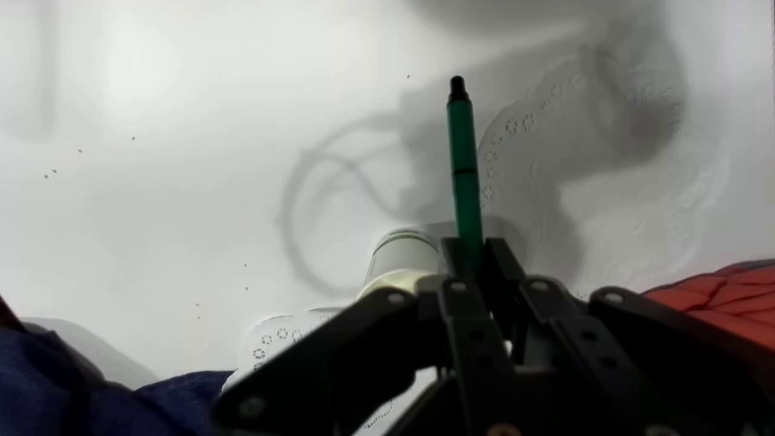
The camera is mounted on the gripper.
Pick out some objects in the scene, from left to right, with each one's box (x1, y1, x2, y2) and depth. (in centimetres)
1. dark blue cloth: [0, 328, 230, 436]; 41.2 cm
2. white paper doily: [223, 308, 436, 436]; 45.4 cm
3. white paper doily: [479, 50, 728, 298]; 40.9 cm
4. red quilted fabric: [645, 262, 775, 351]; 40.5 cm

